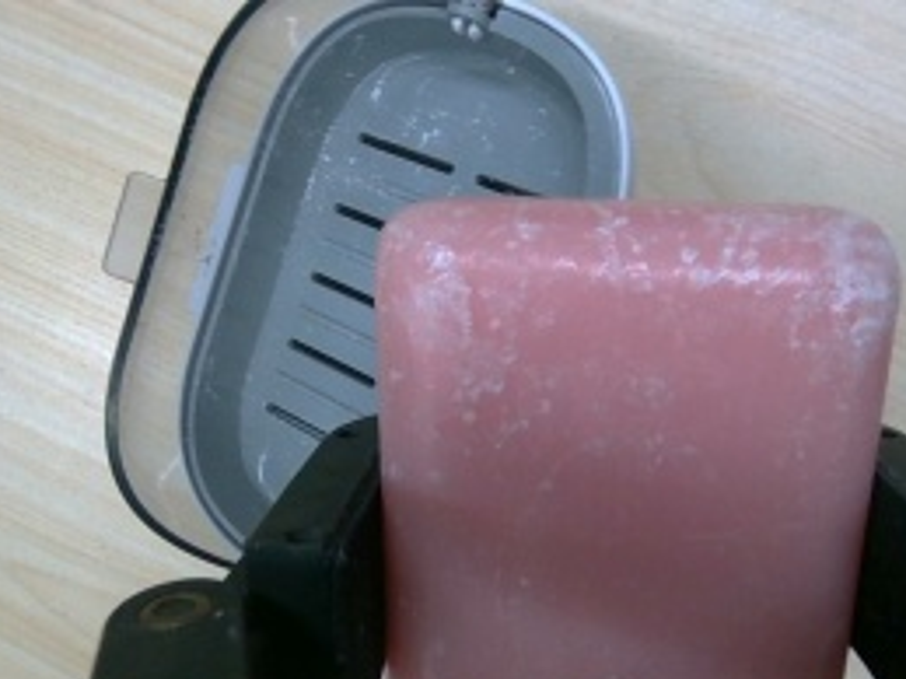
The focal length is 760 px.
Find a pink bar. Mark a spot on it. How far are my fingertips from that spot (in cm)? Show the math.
Where the fingertips would meet: at (601, 463), depth ≈ 11.2 cm
Pink bar: at (631, 348), depth ≈ 7.2 cm
Ahead = object depth − fingertip depth = 7.2 − 11.2 = -4.0 cm
Right of the fingertips ≈ 0.0 cm
Down from the fingertips ≈ -1.3 cm
Distance = √(ahead² + right² + down²) = √((-4.0)² + 0.0² + (-1.3)²) = 4.2 cm
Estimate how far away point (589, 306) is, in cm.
7.1
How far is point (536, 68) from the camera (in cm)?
14.6
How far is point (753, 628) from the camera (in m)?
0.079
